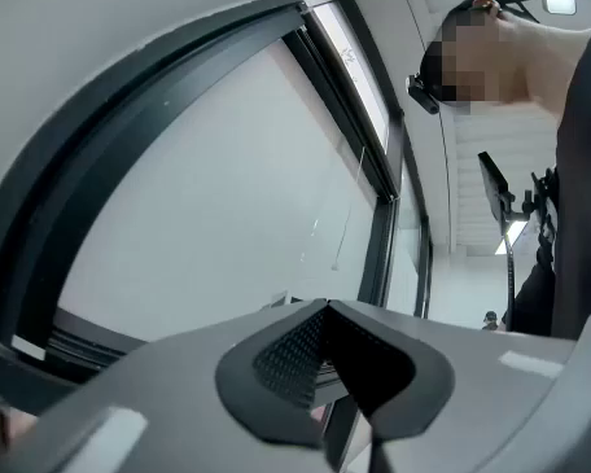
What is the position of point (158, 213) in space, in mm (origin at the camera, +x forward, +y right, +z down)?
(265, -202, -29)

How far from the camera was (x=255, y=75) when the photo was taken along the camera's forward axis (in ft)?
1.185

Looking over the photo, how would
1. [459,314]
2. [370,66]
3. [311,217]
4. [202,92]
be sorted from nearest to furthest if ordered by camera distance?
[202,92], [311,217], [370,66], [459,314]

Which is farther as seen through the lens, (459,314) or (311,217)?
(459,314)

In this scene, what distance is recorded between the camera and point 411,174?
1906mm

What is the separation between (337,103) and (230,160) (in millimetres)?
423

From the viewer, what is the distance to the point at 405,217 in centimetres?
206.6

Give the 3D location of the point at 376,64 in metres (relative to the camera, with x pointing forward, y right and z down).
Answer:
(1.005, 0.549, -1.242)

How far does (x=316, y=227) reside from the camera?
0.567 meters

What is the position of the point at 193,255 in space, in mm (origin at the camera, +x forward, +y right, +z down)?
(312, -166, 34)

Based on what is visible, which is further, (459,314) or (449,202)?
(459,314)

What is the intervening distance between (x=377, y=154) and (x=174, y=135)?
0.689 meters

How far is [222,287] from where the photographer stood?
354 millimetres

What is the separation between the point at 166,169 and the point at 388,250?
0.844 meters

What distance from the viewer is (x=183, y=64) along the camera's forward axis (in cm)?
18.9

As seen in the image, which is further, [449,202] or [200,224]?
[449,202]

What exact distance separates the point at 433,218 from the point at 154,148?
319.3 cm

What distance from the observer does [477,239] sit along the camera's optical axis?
2717mm

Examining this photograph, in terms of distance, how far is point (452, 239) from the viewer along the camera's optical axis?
2789mm

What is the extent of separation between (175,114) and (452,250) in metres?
4.347

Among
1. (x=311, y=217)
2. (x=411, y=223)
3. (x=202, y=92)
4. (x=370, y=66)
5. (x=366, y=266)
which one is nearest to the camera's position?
(x=202, y=92)

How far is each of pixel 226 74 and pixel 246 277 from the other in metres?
0.363

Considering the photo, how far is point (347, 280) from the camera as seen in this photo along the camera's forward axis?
72.1 centimetres
